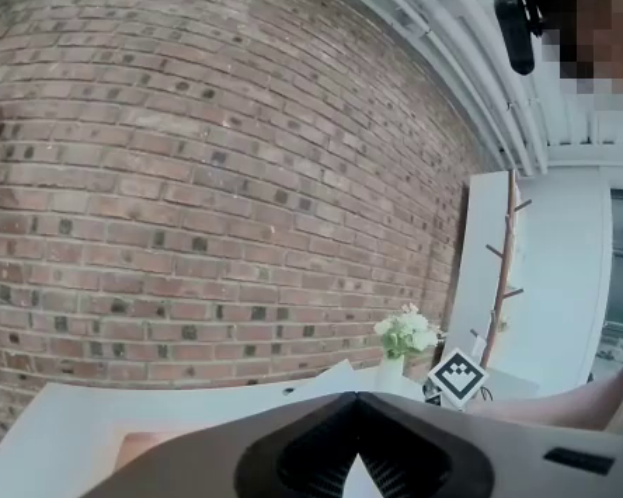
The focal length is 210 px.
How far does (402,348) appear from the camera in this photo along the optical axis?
442 mm

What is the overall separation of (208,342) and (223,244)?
276 millimetres

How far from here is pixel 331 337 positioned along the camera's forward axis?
29.10 inches

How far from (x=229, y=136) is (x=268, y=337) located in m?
0.60

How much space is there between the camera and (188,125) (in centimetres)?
53.5

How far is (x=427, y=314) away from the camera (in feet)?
3.38

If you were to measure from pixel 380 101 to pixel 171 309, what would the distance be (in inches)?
42.96

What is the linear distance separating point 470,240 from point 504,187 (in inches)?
15.64

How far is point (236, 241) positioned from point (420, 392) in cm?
79.7

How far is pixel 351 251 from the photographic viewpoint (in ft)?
2.56

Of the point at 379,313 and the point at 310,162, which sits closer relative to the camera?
the point at 310,162

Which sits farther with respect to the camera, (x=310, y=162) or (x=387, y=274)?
(x=387, y=274)

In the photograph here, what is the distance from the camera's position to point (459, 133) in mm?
1201

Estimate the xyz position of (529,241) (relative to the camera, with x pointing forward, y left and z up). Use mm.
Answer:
(1412, -2074, 176)

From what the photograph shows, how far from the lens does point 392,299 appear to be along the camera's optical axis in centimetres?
88.8

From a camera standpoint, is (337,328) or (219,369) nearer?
(219,369)

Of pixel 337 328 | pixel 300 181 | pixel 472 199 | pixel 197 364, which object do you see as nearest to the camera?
pixel 197 364

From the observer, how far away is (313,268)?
70.8cm

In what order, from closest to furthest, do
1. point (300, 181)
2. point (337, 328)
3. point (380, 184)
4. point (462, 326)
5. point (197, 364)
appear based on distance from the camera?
point (197, 364) < point (300, 181) < point (337, 328) < point (380, 184) < point (462, 326)

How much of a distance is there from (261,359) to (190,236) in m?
0.42

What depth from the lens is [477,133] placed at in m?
1.38

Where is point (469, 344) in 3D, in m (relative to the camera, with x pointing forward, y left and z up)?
(0.905, -0.888, -0.525)

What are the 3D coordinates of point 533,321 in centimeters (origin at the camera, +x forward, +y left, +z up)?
(117.7, -197.9, -58.0)
